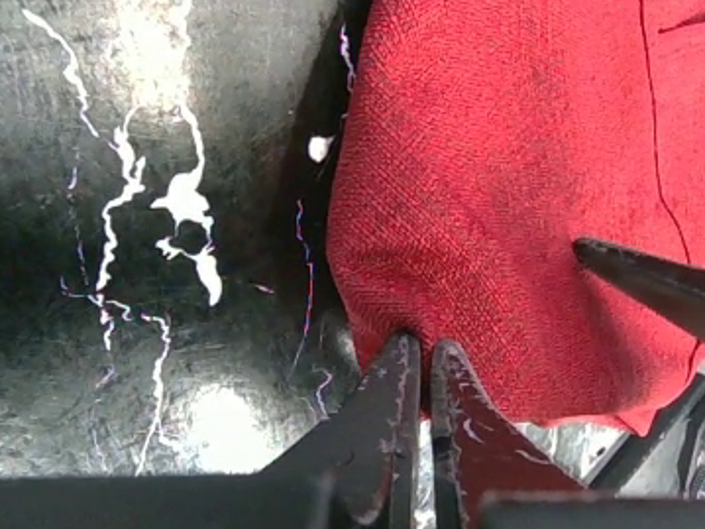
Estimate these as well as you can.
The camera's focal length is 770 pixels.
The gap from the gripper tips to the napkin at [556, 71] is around 8.6 cm.
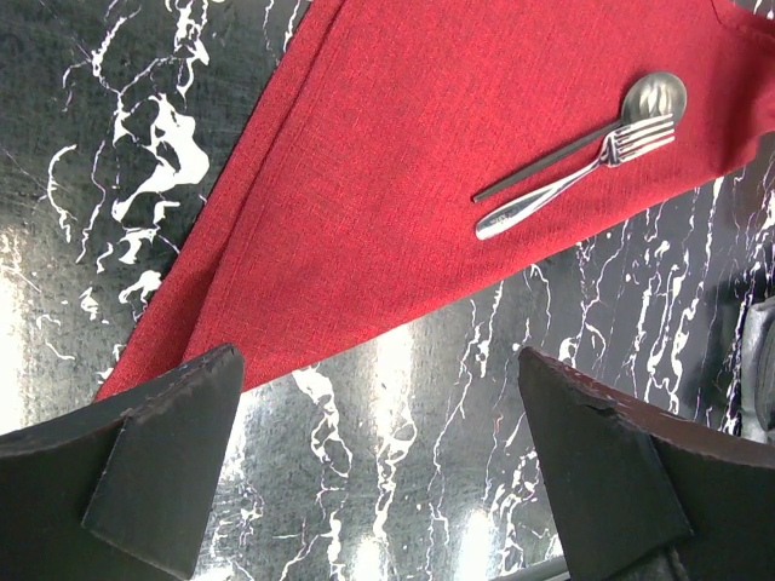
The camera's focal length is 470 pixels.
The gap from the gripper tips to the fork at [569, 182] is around 24.5 cm.
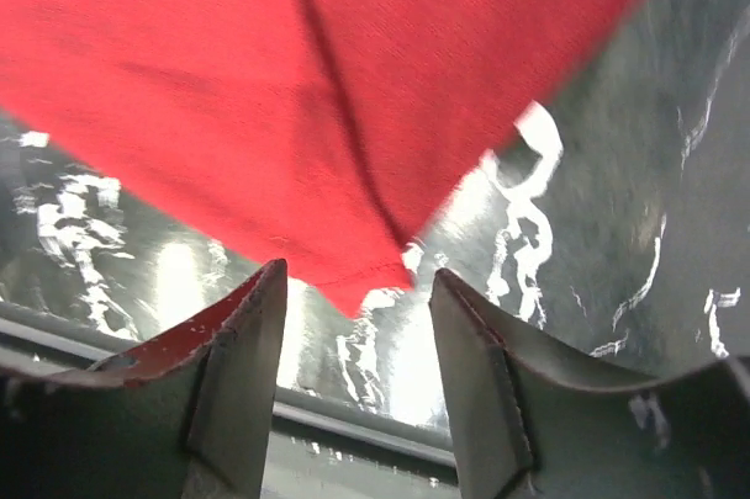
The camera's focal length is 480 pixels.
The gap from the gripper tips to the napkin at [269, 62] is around 9.0 cm.
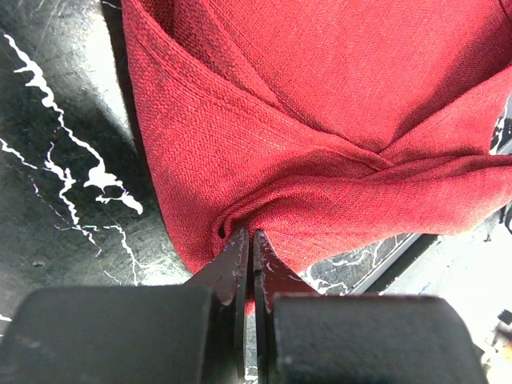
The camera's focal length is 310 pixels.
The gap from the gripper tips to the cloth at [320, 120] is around 6.5 cm.
